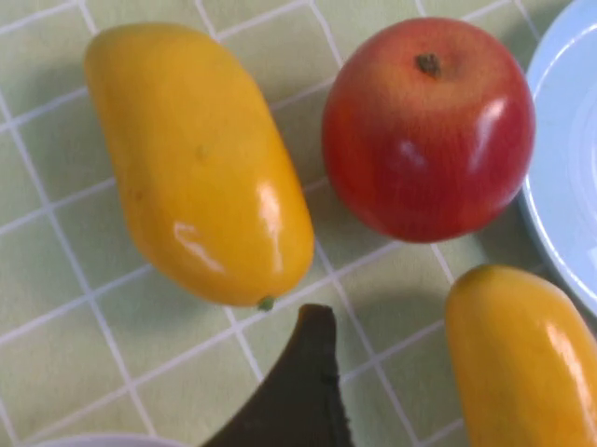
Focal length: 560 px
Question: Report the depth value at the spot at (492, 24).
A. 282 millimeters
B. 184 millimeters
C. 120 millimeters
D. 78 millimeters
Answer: A.

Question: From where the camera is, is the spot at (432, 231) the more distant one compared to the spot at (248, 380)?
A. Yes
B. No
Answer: B.

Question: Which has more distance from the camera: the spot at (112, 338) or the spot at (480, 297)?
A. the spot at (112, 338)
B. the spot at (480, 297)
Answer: A.

